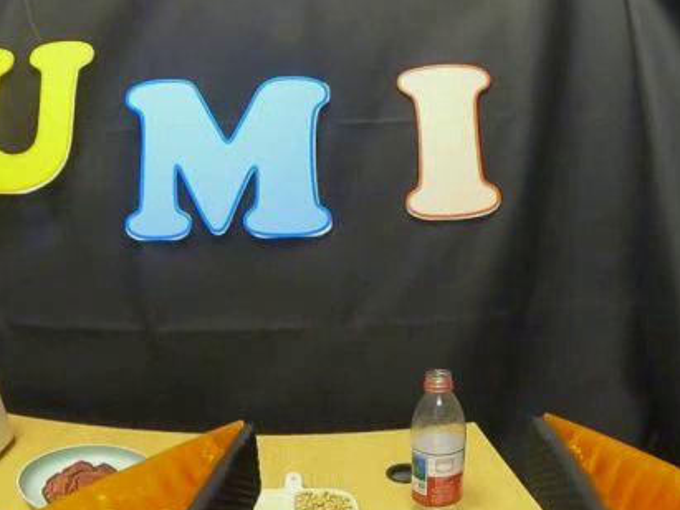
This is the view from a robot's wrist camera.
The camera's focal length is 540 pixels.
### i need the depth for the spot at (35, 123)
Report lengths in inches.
approximately 32.8in

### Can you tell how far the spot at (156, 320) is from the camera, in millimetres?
approximately 872mm

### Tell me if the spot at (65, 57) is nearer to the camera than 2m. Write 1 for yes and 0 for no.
1

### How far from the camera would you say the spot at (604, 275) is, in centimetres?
approximately 81.7cm

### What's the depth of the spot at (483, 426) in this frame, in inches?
approximately 36.0in

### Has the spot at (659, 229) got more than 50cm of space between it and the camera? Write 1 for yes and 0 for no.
1

